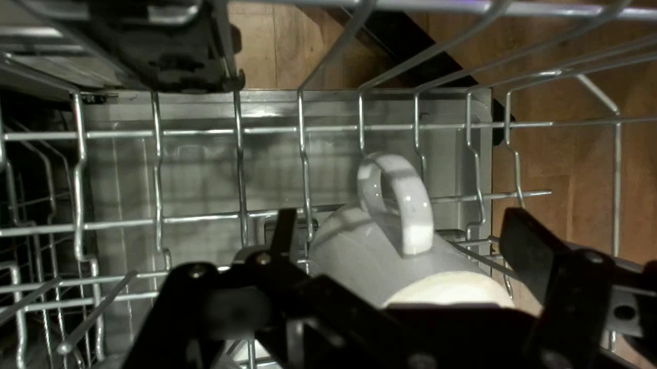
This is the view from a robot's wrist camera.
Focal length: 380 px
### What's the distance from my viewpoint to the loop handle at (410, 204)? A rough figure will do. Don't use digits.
One hundred sixty-nine millimetres.

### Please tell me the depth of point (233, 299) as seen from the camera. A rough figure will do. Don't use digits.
One hundred eleven millimetres.

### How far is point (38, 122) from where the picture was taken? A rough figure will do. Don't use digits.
Five hundred thirty-six millimetres.

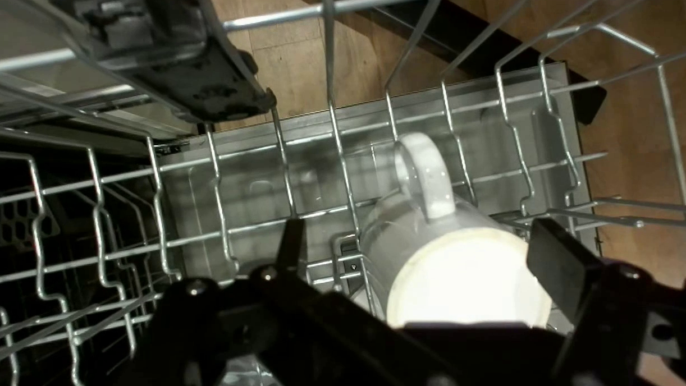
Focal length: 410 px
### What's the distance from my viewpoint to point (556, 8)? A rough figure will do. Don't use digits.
Eight hundred forty-six millimetres.

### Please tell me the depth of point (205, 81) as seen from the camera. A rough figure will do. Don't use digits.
Two hundred one millimetres.

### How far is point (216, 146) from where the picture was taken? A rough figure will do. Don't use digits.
Seven hundred eleven millimetres.

